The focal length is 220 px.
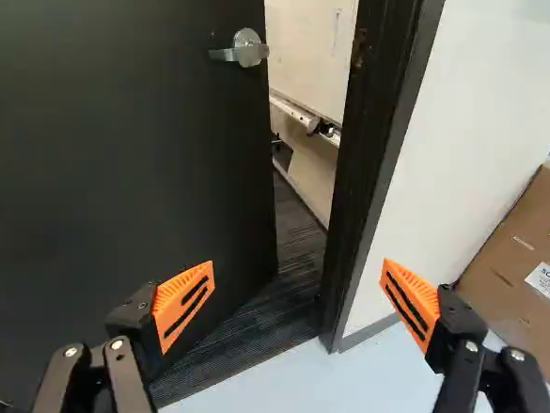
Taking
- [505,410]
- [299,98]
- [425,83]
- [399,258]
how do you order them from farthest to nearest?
[299,98]
[399,258]
[425,83]
[505,410]

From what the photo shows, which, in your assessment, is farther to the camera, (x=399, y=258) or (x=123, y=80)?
(x=399, y=258)

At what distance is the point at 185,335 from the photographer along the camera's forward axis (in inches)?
33.98

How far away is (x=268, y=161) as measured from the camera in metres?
0.812

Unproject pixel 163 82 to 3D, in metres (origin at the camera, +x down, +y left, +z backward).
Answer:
(-0.270, 0.242, -0.513)

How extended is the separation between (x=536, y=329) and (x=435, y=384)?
0.412 m

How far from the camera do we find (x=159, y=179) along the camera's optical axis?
59.0 cm

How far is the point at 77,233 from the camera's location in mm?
517

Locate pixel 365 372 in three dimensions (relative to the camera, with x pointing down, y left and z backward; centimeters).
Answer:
(64.4, -35.0, -81.7)

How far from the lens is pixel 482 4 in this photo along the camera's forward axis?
0.293 m

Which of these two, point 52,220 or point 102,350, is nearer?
point 102,350

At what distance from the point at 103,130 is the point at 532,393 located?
2.119 ft

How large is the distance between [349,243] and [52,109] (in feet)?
2.121

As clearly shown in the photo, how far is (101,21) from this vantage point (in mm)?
414

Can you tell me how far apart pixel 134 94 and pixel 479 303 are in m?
1.412

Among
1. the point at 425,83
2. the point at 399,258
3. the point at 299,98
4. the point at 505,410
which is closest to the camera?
the point at 505,410

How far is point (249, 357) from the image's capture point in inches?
35.39

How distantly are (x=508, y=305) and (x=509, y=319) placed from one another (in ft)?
0.196

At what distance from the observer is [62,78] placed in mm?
414

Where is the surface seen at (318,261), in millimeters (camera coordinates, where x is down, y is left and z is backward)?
(318, -252, -1276)

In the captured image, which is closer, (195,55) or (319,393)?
(195,55)

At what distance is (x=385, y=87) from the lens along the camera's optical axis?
1.124 ft

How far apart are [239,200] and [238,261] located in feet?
0.878
